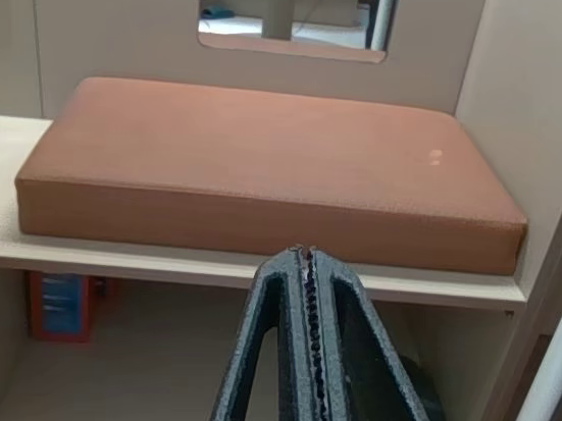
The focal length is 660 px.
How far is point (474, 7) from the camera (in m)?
1.153
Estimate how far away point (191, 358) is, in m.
1.265
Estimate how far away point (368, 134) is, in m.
1.092
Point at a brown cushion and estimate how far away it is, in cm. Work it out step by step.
Pixel: (267, 166)
Edges: (31, 152), (507, 194)
Size in the image = sqrt((507 - 31)^2 + (194 - 152)^2) = 478 px
Real size ≈ 68.1 cm
Distance from the camera = focal length * real size / size in the image = 660 * 68.1 / 478 = 94.0 cm
